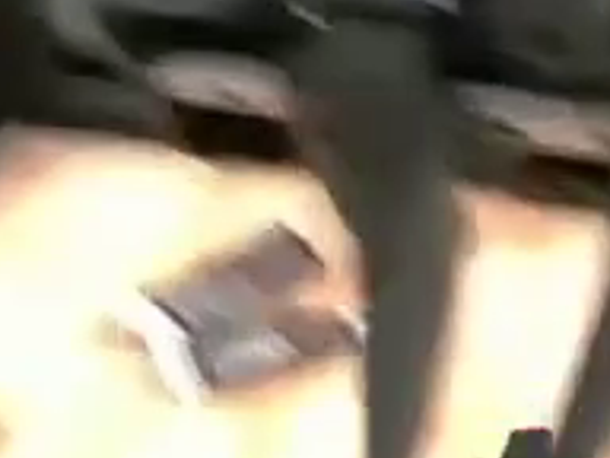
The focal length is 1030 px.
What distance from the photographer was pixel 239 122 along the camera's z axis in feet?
0.780

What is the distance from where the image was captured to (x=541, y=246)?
1.515ft

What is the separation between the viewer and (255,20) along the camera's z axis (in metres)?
0.203

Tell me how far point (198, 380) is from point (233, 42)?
20.0 cm

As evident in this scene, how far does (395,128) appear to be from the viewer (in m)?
0.182

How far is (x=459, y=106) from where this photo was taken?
0.196 meters

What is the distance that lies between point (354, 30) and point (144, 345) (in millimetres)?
235

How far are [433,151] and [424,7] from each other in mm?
29

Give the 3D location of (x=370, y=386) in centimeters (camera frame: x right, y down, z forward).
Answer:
(1.1, 2.6, 17.2)

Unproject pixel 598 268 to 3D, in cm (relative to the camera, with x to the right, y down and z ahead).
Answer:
(13.0, 1.7, 44.6)

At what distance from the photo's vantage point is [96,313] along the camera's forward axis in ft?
1.394

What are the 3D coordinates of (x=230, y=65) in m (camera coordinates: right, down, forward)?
(-0.013, -0.032, 0.213)

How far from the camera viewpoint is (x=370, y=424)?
0.559 feet

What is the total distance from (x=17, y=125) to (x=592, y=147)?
41.5cm

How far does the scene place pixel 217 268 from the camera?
1.395 feet

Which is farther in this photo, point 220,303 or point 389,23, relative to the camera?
point 220,303

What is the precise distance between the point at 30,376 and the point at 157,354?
0.044m

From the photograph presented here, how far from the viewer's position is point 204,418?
1.223 ft

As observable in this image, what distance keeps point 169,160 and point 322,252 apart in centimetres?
10.8
